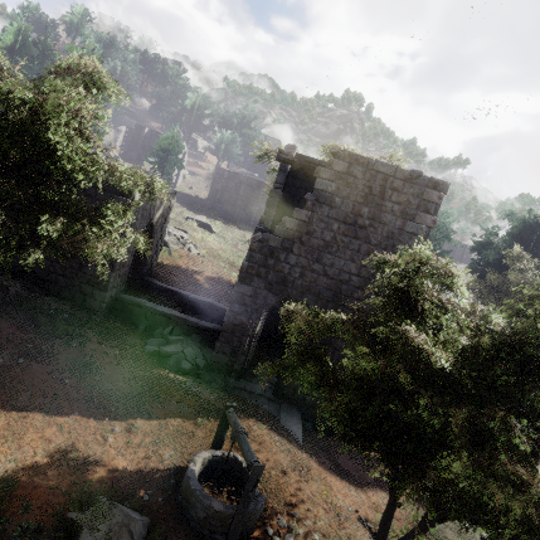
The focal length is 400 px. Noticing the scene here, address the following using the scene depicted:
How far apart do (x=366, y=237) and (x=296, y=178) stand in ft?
21.4

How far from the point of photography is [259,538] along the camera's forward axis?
9573mm

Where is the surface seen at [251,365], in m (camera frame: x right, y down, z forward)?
(-0.87, 4.22, 18.25)

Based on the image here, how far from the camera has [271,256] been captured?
49.3ft

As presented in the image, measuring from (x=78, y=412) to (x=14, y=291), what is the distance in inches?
252

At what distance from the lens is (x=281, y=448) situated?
1256 centimetres

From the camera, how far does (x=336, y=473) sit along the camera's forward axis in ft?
43.7

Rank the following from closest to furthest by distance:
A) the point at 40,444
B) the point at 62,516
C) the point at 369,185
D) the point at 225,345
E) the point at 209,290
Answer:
the point at 62,516 → the point at 40,444 → the point at 369,185 → the point at 225,345 → the point at 209,290

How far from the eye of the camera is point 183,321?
16754mm

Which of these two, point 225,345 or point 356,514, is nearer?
point 356,514

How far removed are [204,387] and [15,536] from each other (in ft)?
25.4

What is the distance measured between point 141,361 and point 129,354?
1.87ft

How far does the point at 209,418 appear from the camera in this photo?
489 inches

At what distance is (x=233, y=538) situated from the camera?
9010 millimetres

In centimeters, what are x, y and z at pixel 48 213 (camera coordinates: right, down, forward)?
(-571, -147, 999)

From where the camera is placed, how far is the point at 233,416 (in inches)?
402

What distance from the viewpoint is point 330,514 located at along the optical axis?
11.1 meters

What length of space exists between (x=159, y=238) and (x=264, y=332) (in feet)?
24.2

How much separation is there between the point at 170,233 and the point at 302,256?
705 inches

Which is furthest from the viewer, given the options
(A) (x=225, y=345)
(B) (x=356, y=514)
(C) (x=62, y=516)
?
(A) (x=225, y=345)

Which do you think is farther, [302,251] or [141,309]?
[141,309]

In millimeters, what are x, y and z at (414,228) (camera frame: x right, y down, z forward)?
(5126, -1521, 14590)

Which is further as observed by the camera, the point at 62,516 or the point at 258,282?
the point at 258,282
